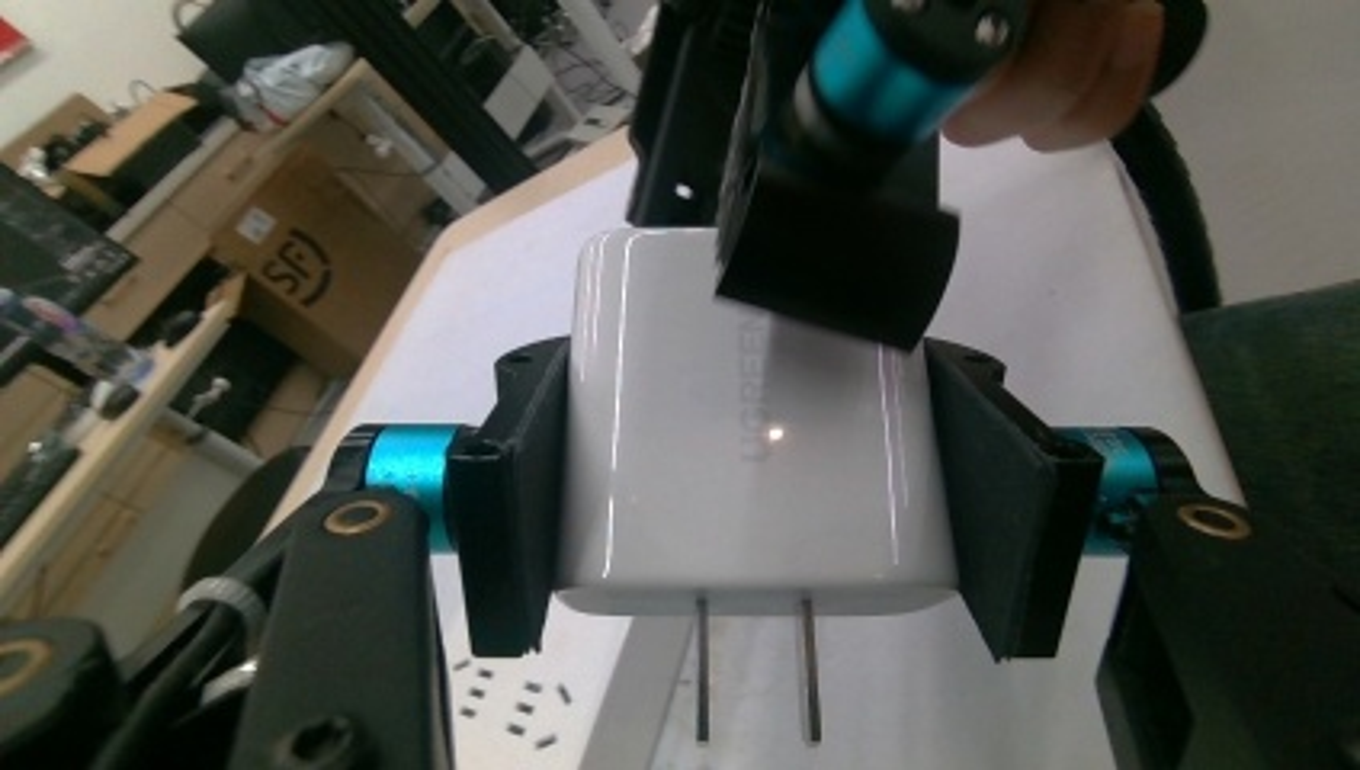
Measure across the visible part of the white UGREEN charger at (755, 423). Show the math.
True span ≈ 4.8 cm
Endpoints: (569, 423), (931, 423)
Apparent span = 931 - 569 = 362 px
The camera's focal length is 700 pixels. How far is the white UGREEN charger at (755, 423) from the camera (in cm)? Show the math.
Depth = focal length · true span / apparent span = 700 · 4.8 / 362 = 9.3 cm
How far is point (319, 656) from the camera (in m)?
0.053
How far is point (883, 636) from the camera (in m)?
0.196
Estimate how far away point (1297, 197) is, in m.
1.013
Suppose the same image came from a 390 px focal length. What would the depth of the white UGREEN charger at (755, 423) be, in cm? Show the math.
Depth = focal length · true span / apparent span = 390 · 4.8 / 362 = 5.2 cm
